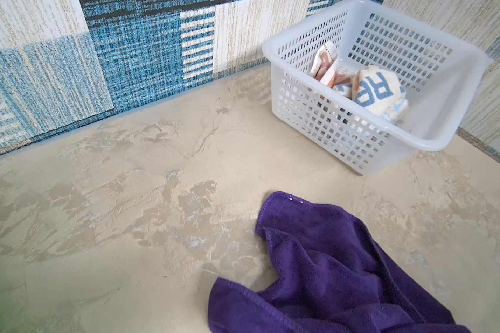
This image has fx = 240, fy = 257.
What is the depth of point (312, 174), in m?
0.365
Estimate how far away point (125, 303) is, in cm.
24.5
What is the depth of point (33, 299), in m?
0.238
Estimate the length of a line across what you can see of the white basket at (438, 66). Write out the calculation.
Physical span ~ 26.3 cm
Opposite edges: (274, 36), (455, 129)
Apparent span = sqrt((455 - 274)**2 + (129 - 36)**2) = 203 px
